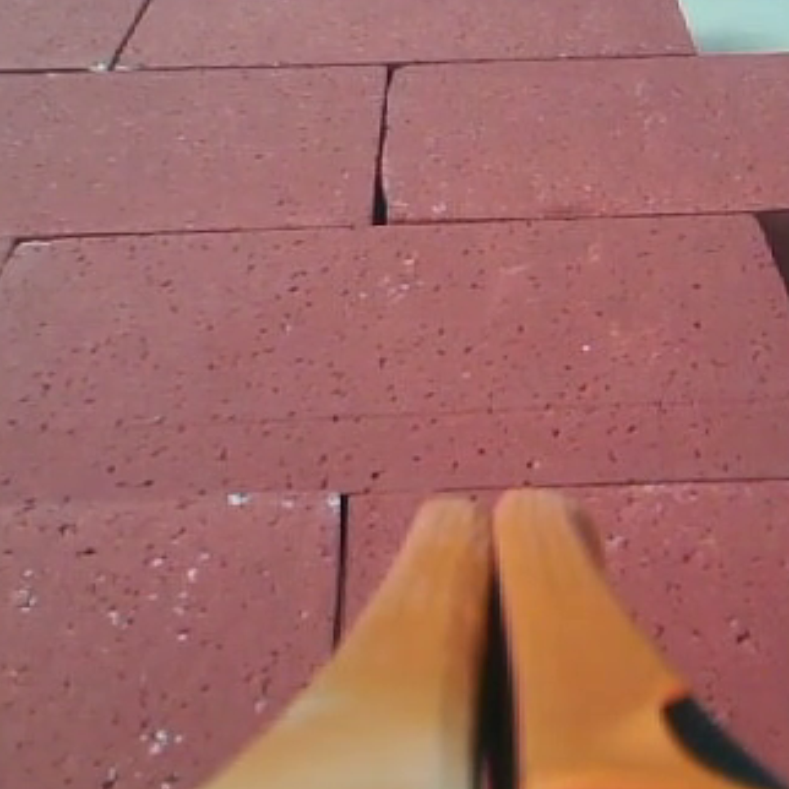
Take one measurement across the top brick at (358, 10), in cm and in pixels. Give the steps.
Real size ≈ 23.3 cm
Endpoints: (144, 16), (678, 3)
Apparent size = √((678 - 144)² + (16 - 3)²) = 534 px
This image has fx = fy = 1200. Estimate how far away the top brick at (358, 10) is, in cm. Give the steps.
Depth = focal length · real size / apparent size = 1200 · 23.3 / 534 = 52.4 cm
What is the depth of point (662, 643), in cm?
25.7
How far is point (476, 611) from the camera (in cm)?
9.2
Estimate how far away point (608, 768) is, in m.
0.072
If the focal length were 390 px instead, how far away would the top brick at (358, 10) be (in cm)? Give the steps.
Depth = focal length · real size / apparent size = 390 · 23.3 / 534 = 17.0 cm
